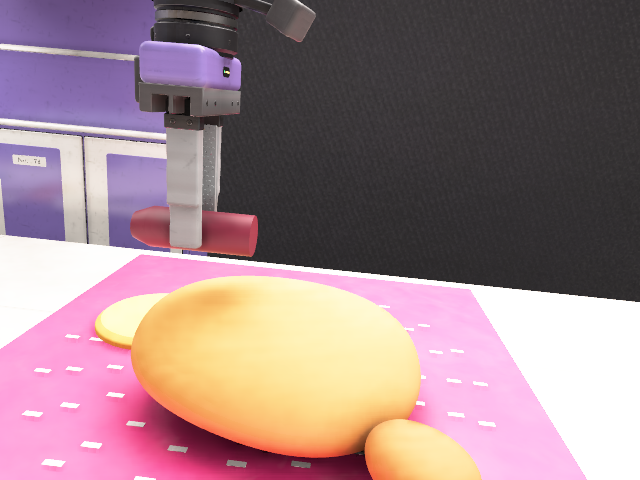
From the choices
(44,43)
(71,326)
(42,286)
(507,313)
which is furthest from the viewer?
(44,43)

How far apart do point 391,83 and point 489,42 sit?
0.398 metres

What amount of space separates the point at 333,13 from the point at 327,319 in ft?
5.676

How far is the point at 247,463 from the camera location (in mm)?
400

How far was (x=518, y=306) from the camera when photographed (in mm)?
823

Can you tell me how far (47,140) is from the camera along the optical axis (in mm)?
1107

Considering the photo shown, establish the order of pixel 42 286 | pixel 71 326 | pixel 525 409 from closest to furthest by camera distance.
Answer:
pixel 525 409, pixel 71 326, pixel 42 286

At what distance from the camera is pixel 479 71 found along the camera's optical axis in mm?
1888

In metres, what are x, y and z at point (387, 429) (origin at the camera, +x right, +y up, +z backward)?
(0.052, -0.145, -0.369)

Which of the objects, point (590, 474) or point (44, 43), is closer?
point (590, 474)

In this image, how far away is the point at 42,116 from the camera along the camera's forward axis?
1104 millimetres

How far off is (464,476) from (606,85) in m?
1.984

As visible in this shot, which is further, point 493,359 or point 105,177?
point 105,177

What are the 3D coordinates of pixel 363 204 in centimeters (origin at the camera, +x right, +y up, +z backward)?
(18.6, 15.2, -206.2)

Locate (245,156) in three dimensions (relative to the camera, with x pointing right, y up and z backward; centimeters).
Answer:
(-31.7, 35.5, -204.7)

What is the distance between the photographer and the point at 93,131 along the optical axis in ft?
3.587

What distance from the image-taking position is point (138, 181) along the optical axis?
111.5cm

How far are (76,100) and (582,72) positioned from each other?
1.776 metres

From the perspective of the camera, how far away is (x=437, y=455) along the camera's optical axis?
0.343m

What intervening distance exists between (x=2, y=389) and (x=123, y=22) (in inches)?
33.54

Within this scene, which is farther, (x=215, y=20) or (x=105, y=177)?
(x=105, y=177)

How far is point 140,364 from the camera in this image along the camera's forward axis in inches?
15.62

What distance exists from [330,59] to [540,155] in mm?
933
